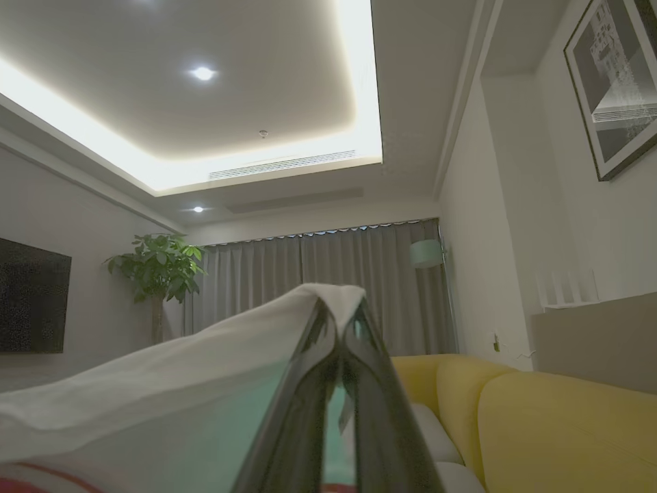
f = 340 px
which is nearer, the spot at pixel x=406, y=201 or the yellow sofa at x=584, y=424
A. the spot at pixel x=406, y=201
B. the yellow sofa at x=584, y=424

B. the yellow sofa at x=584, y=424

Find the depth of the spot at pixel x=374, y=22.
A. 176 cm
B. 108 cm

A. 176 cm

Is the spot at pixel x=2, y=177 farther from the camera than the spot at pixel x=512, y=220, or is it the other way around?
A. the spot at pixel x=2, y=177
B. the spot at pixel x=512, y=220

A. the spot at pixel x=2, y=177

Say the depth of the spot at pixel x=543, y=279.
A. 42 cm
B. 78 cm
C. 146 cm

C. 146 cm

